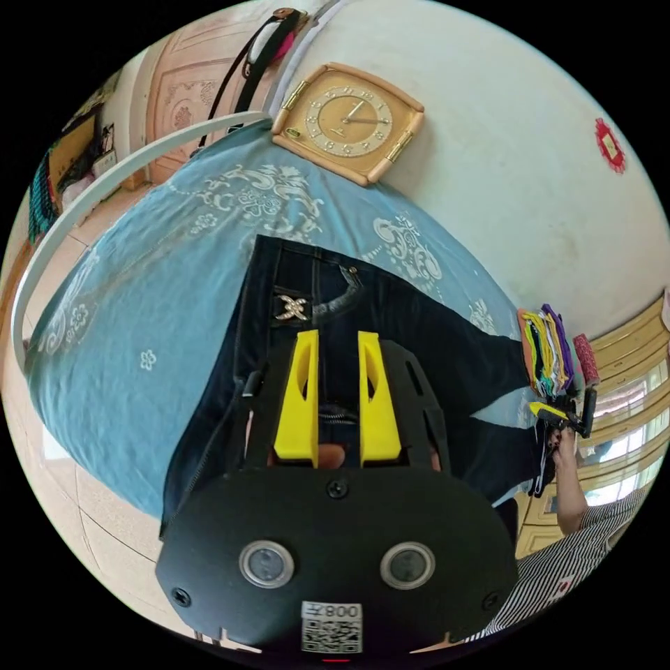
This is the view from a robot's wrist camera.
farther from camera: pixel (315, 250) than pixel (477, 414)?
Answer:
No
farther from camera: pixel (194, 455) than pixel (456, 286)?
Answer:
No
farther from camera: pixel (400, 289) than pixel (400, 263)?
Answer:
No
